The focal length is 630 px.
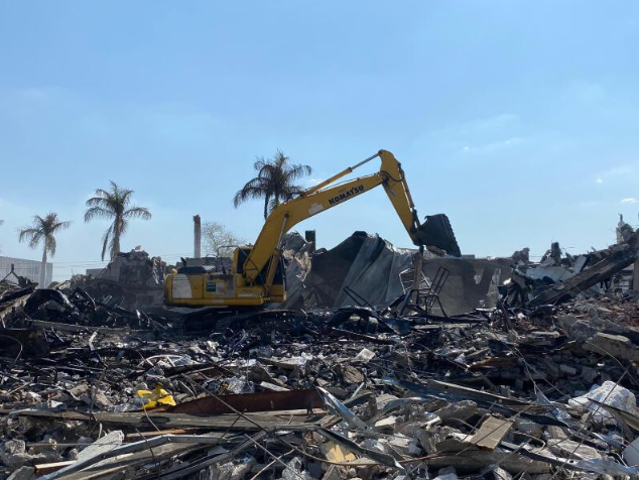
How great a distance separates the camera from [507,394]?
21.3 feet

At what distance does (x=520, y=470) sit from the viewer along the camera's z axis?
14.1 feet

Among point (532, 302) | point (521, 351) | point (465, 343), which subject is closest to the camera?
point (521, 351)

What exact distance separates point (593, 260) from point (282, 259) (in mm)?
8257

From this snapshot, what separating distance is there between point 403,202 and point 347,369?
25.2 ft

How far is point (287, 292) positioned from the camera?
20031 mm

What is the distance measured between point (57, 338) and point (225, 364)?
3720mm

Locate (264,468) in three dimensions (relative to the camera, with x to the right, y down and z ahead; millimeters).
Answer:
(-368, 1529, 4219)

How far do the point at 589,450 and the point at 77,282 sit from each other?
68.3 ft

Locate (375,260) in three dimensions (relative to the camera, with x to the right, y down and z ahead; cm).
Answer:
(180, 66, 2022)

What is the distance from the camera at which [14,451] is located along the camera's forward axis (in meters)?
4.83

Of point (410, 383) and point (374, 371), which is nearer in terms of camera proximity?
point (410, 383)

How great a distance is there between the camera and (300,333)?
11.8 metres

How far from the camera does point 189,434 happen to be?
491cm

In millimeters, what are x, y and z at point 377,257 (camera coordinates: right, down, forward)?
(1861, 566, 20219)

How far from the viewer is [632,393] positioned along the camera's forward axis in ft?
19.1

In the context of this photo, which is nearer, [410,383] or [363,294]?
[410,383]

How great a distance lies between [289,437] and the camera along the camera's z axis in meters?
4.73

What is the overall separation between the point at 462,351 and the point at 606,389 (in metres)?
2.70

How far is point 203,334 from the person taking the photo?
13867 mm

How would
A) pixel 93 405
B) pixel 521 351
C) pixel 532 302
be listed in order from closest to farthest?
pixel 93 405
pixel 521 351
pixel 532 302

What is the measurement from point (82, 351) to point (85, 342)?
1.76 meters

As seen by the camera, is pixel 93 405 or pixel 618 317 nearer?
pixel 93 405
